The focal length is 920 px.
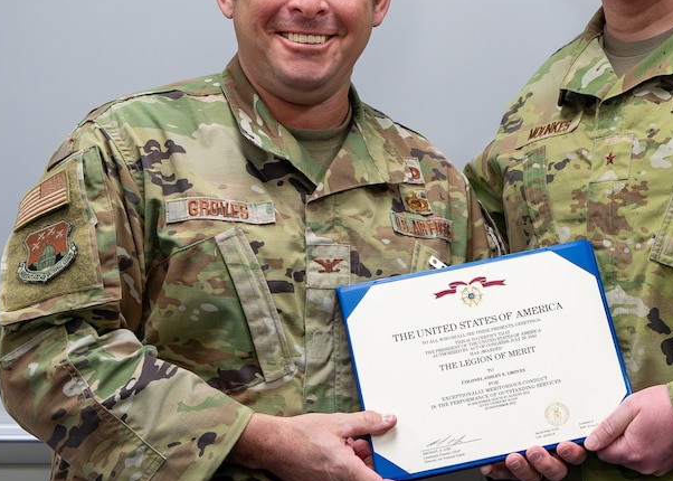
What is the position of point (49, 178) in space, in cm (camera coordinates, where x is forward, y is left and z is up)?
(140, 41, 9)

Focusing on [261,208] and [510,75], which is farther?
[510,75]

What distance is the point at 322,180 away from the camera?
147cm

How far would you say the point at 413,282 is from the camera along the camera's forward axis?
1379 mm

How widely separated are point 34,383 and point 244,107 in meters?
0.51

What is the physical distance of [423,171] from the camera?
5.11ft

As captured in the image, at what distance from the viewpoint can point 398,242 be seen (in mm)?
1469

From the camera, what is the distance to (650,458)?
1.31m

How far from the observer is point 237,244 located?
4.61ft

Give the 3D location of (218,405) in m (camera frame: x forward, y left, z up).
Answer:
(1.33, 0.16, -0.23)

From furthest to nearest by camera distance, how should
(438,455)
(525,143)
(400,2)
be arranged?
(400,2)
(525,143)
(438,455)

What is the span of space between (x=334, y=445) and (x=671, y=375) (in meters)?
0.53

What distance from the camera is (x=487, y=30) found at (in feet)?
6.12

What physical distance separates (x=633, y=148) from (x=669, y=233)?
16cm

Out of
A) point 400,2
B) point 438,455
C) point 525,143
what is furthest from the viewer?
point 400,2

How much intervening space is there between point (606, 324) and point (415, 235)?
1.11 feet

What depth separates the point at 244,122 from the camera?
147 cm

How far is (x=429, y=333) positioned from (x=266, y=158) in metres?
0.38

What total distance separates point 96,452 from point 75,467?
6 centimetres

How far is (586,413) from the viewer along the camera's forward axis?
1.34 m

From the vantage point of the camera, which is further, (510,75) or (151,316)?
(510,75)

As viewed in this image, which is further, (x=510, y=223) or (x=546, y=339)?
(x=510, y=223)

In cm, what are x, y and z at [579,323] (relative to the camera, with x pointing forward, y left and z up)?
(135, -37, -13)
